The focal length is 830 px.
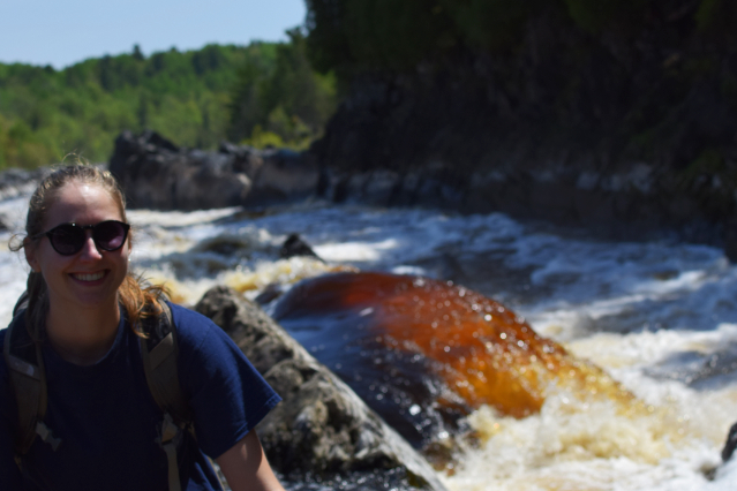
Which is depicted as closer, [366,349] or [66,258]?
[66,258]

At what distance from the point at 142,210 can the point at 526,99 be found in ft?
76.8

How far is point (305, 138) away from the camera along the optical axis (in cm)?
6540

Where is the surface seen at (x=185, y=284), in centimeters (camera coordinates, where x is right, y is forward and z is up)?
(-315, 1413, -66)

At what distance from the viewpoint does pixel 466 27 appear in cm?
2907

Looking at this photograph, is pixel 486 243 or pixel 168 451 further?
pixel 486 243

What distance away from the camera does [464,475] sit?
546 cm

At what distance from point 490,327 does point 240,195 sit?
34.1m

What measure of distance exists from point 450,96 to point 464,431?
30.0 m

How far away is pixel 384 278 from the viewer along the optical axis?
340 inches

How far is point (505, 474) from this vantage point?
17.9 ft

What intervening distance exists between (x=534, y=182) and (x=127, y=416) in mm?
23137

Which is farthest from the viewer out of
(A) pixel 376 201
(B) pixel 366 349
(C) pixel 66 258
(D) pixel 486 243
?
(A) pixel 376 201

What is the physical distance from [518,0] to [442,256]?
11.5 meters

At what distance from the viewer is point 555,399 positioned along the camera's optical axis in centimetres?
649

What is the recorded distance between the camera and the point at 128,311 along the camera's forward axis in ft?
7.34

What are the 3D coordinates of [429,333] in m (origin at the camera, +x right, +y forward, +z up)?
(0.53, 7.21, -0.77)

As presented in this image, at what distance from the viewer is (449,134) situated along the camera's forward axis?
1307 inches

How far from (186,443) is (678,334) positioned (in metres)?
8.51

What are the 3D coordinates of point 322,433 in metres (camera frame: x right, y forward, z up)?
(-0.24, 4.24, -0.97)

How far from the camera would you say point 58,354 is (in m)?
2.17

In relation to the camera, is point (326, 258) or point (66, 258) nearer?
point (66, 258)

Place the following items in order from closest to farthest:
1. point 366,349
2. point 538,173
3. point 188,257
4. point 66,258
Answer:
point 66,258
point 366,349
point 188,257
point 538,173
